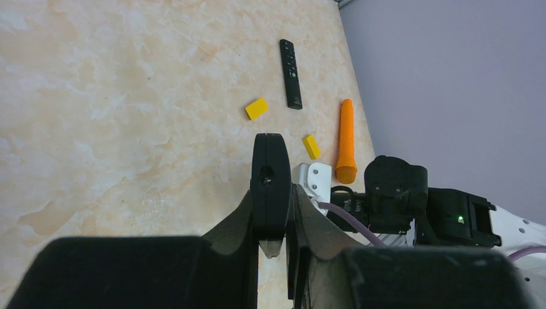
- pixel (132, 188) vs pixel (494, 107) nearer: pixel (132, 188)
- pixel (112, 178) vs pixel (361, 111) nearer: pixel (112, 178)
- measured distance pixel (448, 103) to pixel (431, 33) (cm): 20
